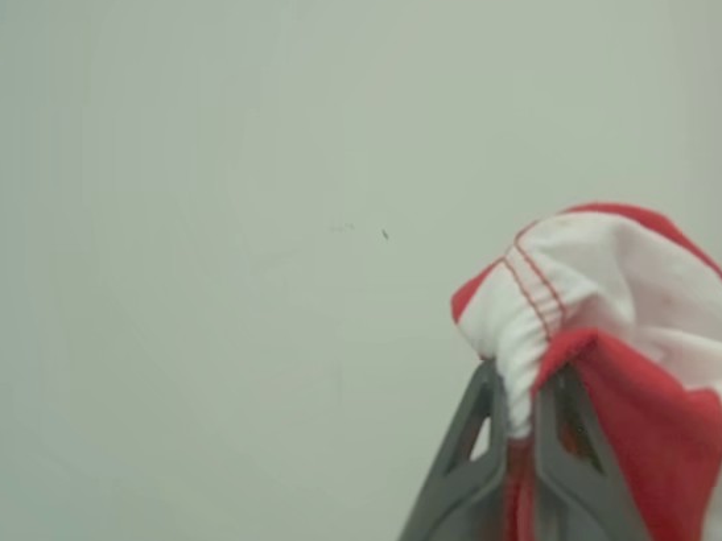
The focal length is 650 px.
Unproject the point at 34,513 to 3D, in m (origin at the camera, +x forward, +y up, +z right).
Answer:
(0.523, -0.185, -0.243)

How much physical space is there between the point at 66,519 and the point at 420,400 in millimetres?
305

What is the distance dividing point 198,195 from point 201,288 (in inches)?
2.81

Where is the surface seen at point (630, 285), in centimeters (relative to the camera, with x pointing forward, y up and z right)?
(11.6, -0.2, 5.2)

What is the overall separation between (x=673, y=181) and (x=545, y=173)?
184mm

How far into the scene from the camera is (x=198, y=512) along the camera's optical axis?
22.16 inches

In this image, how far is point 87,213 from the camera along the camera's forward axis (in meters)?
0.516

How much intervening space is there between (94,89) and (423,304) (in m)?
0.304

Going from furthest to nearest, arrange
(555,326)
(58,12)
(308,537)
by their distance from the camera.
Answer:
(308,537), (58,12), (555,326)

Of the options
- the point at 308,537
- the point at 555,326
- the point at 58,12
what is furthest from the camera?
the point at 308,537

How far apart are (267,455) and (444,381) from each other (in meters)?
0.179

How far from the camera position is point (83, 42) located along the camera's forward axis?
0.503 metres

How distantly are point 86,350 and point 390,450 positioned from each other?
270 millimetres

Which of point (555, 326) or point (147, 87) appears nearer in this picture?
point (555, 326)

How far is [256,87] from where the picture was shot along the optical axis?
545 mm

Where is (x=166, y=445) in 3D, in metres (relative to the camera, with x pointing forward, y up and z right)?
(0.550, -0.142, -0.153)

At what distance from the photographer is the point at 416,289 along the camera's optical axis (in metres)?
0.612

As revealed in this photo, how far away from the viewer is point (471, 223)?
0.622m

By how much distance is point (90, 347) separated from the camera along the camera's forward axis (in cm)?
52.7

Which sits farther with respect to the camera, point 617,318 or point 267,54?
point 267,54

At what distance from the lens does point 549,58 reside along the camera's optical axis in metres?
0.628

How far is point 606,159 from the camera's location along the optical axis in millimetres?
668
